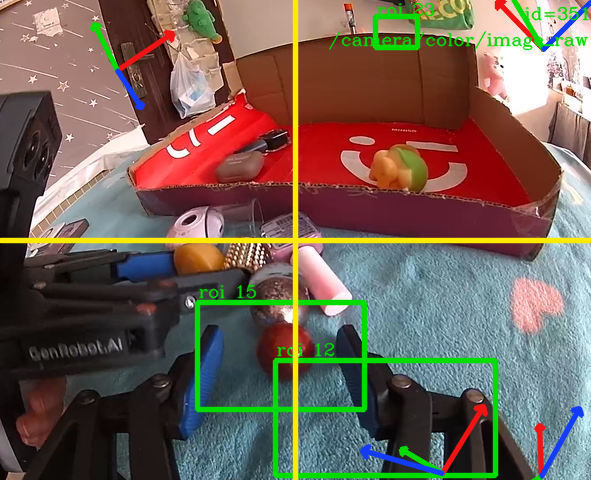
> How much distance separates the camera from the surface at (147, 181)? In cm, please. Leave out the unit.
24.8
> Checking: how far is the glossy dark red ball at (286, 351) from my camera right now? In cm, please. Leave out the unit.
9.9
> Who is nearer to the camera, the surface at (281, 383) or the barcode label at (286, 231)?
surface at (281, 383)
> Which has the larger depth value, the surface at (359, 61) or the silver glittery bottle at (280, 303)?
surface at (359, 61)
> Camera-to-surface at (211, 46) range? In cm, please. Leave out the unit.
101.8
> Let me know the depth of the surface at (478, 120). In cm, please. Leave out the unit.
24.4
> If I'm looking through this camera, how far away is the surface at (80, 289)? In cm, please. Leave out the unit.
7.8
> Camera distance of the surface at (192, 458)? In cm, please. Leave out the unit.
8.2
